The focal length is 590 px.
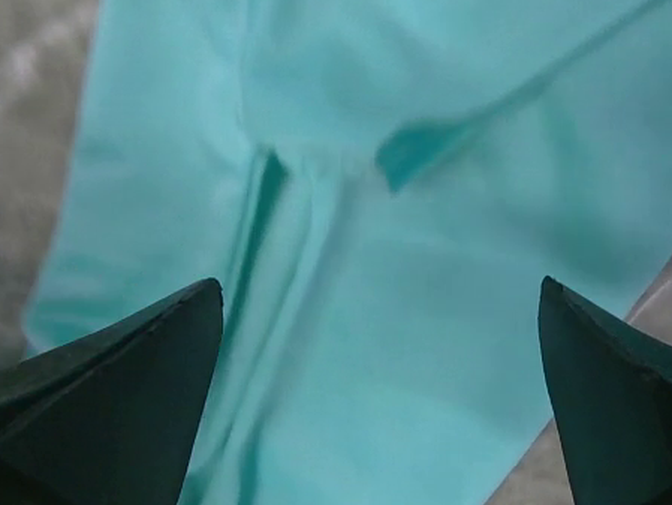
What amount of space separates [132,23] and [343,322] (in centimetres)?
14.3

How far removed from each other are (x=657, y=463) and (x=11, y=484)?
0.269 ft

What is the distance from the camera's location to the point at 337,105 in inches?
8.49

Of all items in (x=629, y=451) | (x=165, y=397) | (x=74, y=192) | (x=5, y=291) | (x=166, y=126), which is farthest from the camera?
(x=5, y=291)

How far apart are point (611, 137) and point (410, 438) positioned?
0.150 meters

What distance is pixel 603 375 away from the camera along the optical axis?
97 millimetres

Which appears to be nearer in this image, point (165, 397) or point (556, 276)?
point (165, 397)

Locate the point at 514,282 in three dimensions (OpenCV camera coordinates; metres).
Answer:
(0.068, 0.011, 0.220)

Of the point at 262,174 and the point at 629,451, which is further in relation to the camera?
the point at 262,174

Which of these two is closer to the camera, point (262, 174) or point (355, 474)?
point (262, 174)

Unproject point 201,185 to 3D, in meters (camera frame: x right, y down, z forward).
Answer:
(-0.054, -0.028, 0.244)

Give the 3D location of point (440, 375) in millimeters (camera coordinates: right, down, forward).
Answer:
(43, 50, 242)

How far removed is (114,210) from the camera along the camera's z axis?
261 mm

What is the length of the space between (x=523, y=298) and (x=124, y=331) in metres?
0.155

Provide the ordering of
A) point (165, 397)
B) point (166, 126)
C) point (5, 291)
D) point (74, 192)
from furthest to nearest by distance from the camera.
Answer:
point (5, 291) > point (74, 192) > point (166, 126) > point (165, 397)

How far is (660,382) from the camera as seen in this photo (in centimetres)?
7.9

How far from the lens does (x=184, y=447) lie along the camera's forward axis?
0.130 metres

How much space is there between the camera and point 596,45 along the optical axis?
18.3 centimetres

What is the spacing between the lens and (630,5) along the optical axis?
0.577 ft

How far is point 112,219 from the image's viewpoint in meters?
0.262

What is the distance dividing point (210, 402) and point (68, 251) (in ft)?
0.305

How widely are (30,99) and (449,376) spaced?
0.208m

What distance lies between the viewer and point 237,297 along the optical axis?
25.7cm
